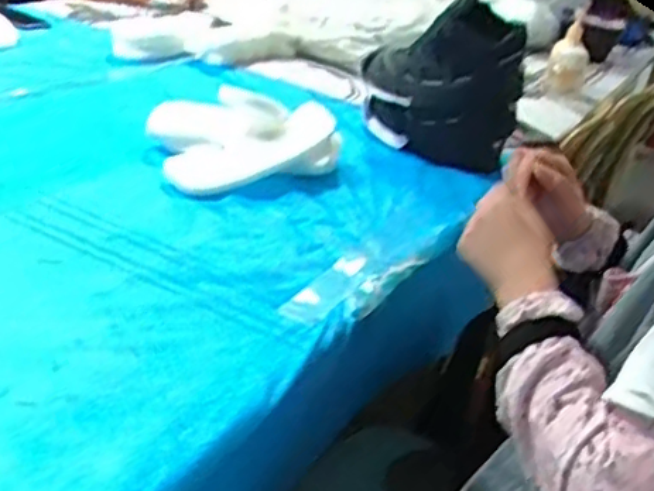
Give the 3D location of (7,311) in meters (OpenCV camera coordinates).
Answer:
(-0.301, 0.062, 0.786)

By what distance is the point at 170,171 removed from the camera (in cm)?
113.2

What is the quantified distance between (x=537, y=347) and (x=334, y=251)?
0.335 meters

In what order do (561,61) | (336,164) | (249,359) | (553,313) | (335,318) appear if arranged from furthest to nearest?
(561,61) → (336,164) → (335,318) → (249,359) → (553,313)

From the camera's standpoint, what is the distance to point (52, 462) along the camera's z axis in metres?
0.621

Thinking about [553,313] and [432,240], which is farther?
[432,240]

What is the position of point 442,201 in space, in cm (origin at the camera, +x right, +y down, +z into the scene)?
(15.3, -5.9, 112.0)

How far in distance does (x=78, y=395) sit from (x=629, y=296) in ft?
1.477

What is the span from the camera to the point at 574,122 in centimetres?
146.1

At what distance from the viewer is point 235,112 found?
3.652 ft

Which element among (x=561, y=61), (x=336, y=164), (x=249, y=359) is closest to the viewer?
(x=249, y=359)

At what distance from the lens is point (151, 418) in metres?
0.685

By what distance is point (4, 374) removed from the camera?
0.702m

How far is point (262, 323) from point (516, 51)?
1.577 feet

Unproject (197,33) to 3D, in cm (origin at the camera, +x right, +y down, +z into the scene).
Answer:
(-25.3, -41.4, 163.4)

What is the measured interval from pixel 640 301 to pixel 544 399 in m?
0.106

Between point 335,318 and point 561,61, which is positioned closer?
point 335,318

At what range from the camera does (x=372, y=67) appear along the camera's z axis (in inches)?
49.22

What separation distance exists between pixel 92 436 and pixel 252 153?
53.9cm

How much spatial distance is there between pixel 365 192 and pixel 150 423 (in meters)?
0.545

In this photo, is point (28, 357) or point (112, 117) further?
point (112, 117)

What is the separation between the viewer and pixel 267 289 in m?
0.896

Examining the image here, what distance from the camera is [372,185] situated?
1157mm
